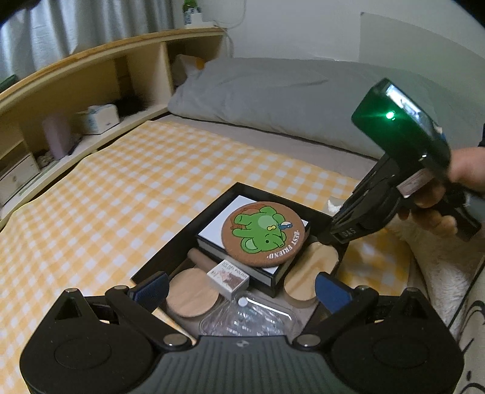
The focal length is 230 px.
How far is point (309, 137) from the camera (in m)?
0.52
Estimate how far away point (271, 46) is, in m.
0.69
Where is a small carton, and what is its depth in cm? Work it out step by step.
Position in the image: (228, 278)
Endpoints: (217, 289), (240, 269)
Apparent size = √((240 − 217)² + (289 − 269)²) = 30 px
Physical size ≈ 3.4 cm
Distance from the camera = focal length × physical size / apparent size = 230 × 3.4 / 30 = 26.1 cm
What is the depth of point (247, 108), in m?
0.55
